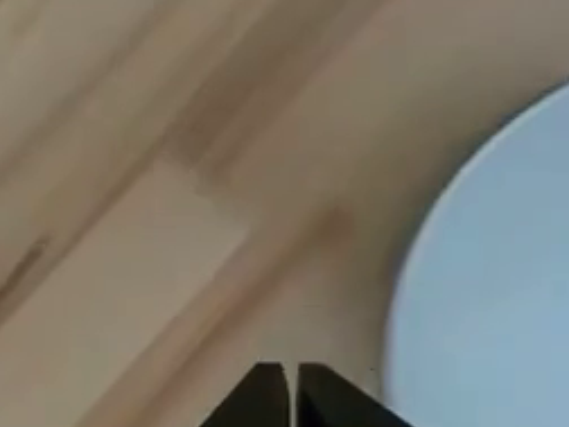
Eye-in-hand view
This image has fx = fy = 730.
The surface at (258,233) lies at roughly 0.25 m from the camera.
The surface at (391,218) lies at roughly 0.26 m from the camera.
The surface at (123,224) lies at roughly 0.25 m from the camera.
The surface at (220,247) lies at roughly 0.25 m from the camera.
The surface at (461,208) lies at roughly 0.19 m from the camera.
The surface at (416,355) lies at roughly 0.20 m from the camera.
